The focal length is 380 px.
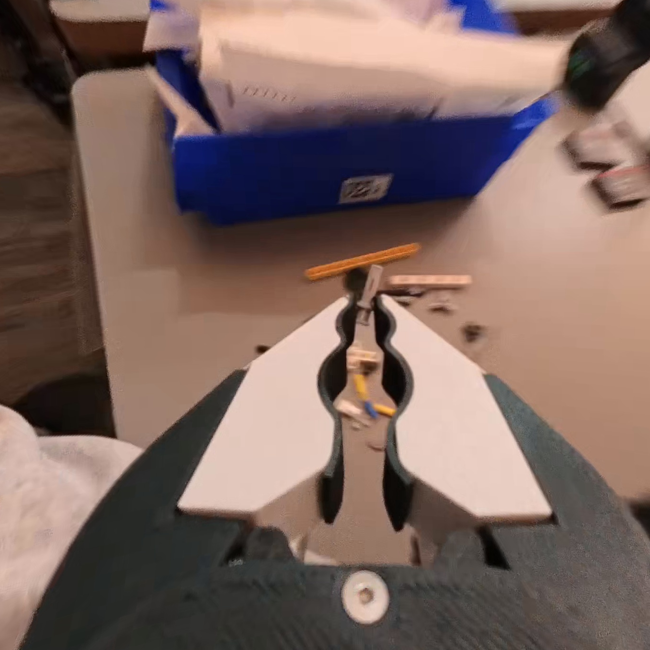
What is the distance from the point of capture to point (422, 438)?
75mm

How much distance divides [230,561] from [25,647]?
0.025 m

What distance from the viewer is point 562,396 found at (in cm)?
30.3

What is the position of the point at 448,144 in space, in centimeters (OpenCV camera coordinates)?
(9.9, -14.2, 29.5)

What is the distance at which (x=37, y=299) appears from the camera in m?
1.062

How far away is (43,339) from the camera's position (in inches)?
40.25

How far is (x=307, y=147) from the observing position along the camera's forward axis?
10.70 inches

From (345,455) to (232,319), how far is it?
13.8 centimetres

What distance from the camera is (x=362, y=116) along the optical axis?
268 mm

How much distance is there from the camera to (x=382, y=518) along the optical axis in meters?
0.263

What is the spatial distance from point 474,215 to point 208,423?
1.185 feet

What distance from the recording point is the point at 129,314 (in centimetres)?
31.2

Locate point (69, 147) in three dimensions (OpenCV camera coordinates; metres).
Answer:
(-0.748, -0.530, 1.253)

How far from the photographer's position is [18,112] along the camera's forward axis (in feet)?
4.245

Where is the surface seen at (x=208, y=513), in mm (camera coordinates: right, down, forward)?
(-19, 31, 66)
